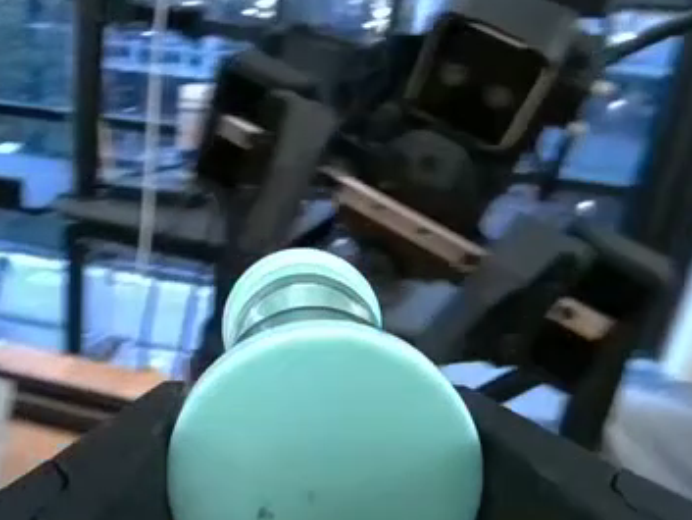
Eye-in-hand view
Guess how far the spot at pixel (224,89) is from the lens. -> approx. 0.8 feet
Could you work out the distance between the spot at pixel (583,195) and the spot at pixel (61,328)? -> approx. 8.6 feet
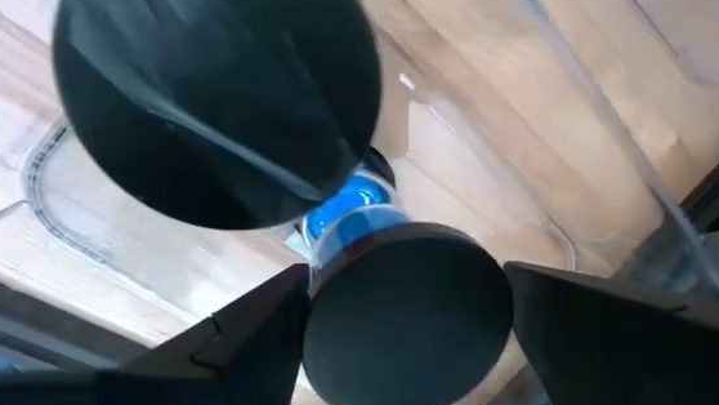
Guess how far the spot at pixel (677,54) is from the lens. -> approx. 0.6 feet
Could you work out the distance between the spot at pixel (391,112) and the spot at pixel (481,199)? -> approx. 0.2 feet
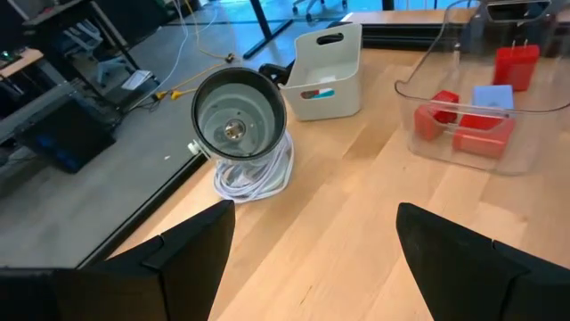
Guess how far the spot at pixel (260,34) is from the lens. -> approx. 10.6 feet
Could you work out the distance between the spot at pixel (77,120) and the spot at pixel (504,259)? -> approx. 9.8 feet
